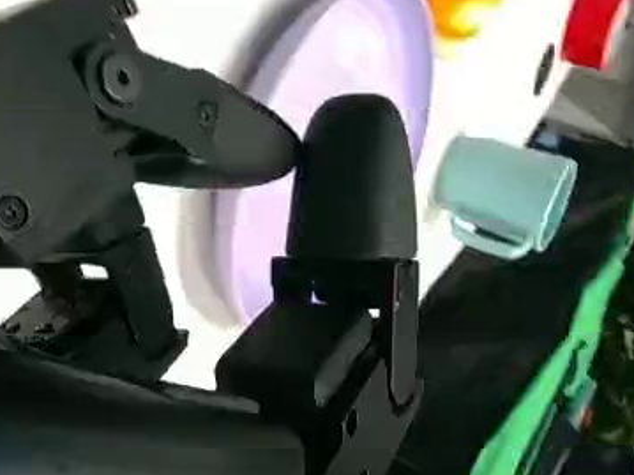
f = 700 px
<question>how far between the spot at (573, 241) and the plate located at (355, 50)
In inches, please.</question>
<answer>32.5 inches</answer>
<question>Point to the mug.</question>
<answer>(504, 196)</answer>
